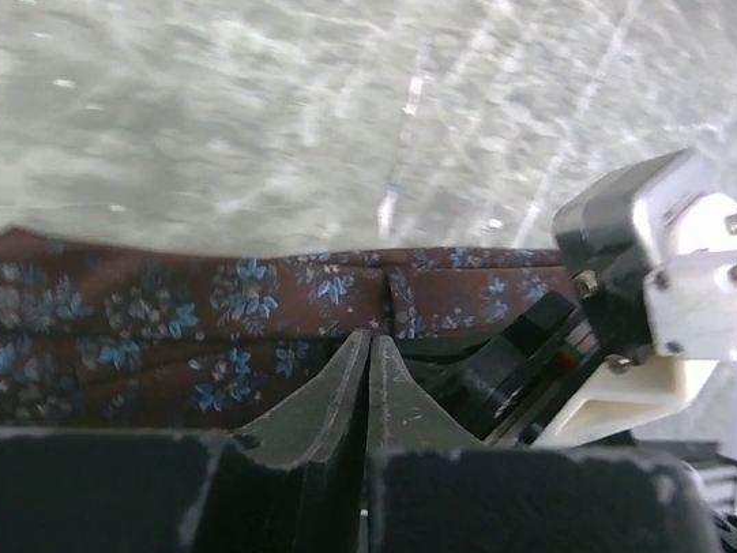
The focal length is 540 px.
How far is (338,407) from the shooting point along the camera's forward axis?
0.301ft

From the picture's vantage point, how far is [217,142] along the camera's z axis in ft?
0.719

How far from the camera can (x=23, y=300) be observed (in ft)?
0.579

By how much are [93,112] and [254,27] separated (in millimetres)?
75

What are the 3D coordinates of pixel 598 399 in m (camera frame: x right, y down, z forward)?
(0.056, 0.030, 0.127)

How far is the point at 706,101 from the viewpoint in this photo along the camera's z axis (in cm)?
51.1

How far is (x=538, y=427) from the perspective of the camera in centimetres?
14.1

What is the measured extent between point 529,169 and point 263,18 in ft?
0.637

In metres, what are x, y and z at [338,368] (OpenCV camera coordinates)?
(-0.006, 0.020, 0.114)

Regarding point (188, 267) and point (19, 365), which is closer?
point (19, 365)

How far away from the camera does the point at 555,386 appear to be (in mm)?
156

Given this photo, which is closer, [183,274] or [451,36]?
[183,274]

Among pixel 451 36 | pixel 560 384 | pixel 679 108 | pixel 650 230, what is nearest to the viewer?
pixel 650 230

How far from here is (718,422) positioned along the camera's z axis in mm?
605

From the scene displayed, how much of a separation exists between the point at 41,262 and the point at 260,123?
100 mm

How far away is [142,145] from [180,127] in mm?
16

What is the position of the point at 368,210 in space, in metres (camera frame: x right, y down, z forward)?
(0.000, -0.033, 0.268)

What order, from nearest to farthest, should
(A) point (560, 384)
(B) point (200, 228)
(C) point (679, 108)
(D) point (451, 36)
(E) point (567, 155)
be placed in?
(A) point (560, 384)
(B) point (200, 228)
(D) point (451, 36)
(E) point (567, 155)
(C) point (679, 108)

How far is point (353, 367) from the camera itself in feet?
0.376

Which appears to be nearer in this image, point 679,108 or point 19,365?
point 19,365

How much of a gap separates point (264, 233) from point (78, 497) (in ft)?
0.679

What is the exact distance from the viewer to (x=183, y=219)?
0.213 m

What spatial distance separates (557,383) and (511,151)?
0.210 metres
